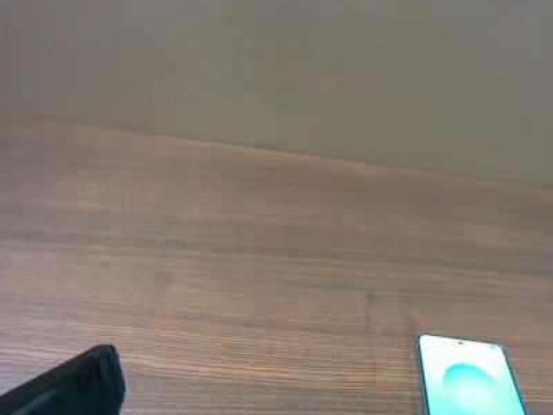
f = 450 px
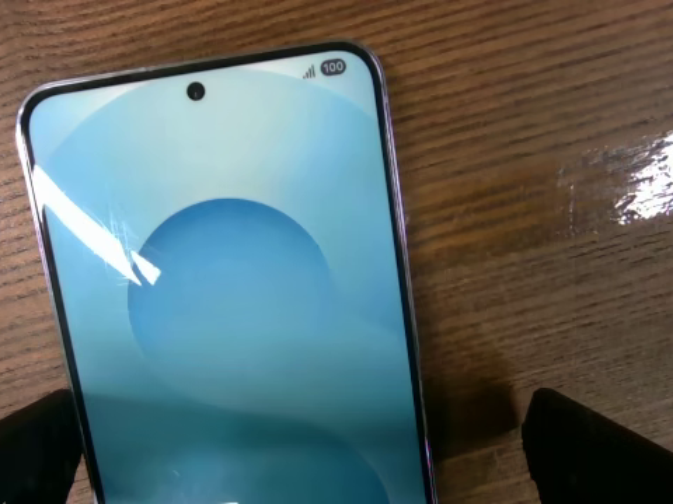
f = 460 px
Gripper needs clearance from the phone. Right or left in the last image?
right
